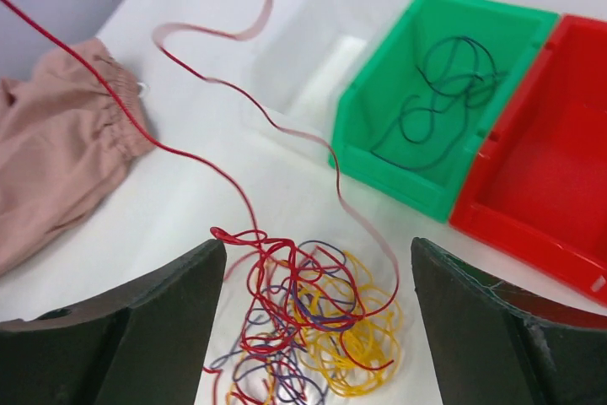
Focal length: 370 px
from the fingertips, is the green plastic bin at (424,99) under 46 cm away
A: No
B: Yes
B: Yes
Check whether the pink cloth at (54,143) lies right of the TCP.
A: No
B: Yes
A: No
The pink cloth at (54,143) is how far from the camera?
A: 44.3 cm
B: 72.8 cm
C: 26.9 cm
A: 44.3 cm
